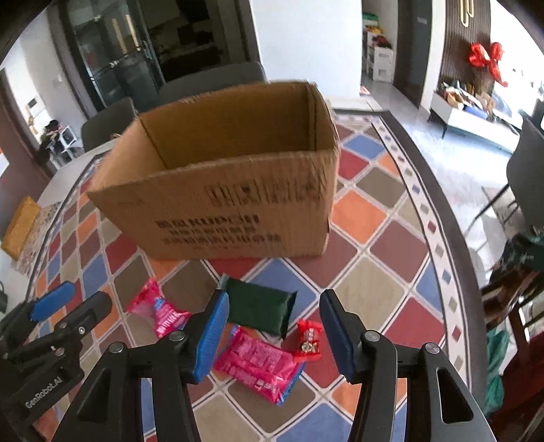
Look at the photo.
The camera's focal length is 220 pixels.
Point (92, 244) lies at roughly 31.5 cm from the camera.
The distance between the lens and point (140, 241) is 22.4 cm.
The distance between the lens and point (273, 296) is 21.4 cm.
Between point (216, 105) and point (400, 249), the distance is 28.7 cm.
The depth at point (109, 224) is 33.7 cm.
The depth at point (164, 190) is 15.0 cm.
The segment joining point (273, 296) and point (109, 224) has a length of 35.2 cm.
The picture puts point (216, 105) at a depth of 23.1 cm.
